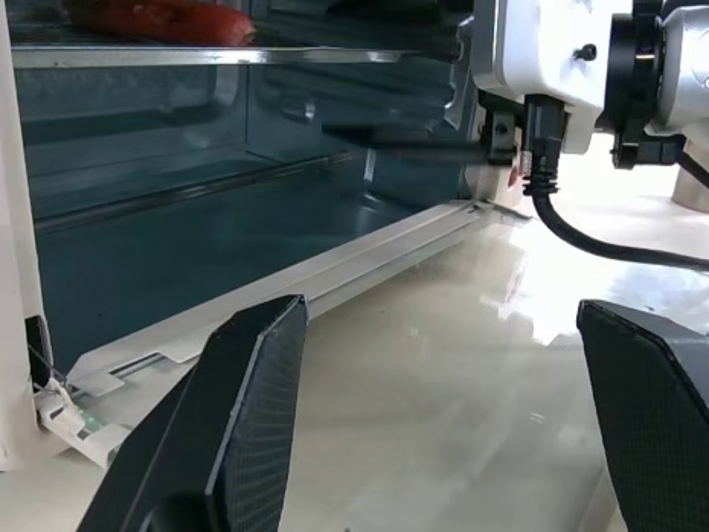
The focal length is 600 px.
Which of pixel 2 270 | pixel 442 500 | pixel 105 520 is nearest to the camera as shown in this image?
pixel 105 520

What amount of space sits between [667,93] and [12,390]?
0.733ft

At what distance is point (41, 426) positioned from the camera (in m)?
0.160

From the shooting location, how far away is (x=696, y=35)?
0.656 feet

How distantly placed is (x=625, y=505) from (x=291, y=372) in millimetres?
50

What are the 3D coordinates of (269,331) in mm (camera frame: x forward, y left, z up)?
(81, 11, -9)

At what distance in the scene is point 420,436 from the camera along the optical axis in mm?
223

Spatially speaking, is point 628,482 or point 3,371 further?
point 3,371

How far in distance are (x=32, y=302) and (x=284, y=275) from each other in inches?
4.21

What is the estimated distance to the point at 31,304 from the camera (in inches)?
5.75

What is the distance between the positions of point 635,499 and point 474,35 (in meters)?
0.158

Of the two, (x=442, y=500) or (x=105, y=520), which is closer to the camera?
(x=105, y=520)

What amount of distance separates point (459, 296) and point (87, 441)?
0.215 metres

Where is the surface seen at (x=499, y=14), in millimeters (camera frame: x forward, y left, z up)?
(184, -45, 78)

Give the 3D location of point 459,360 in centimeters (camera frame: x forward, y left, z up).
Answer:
(27.1, -4.8, -4.3)

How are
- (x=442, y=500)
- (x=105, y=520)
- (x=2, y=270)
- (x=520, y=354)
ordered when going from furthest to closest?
(x=520, y=354)
(x=442, y=500)
(x=2, y=270)
(x=105, y=520)

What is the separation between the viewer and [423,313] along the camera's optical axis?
30.6cm

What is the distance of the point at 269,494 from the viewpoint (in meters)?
0.075

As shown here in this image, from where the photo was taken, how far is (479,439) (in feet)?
0.737

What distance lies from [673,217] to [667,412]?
49.8 centimetres

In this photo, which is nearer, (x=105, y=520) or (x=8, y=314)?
(x=105, y=520)

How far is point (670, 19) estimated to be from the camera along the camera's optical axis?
20.6 centimetres

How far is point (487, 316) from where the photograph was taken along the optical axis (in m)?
0.311
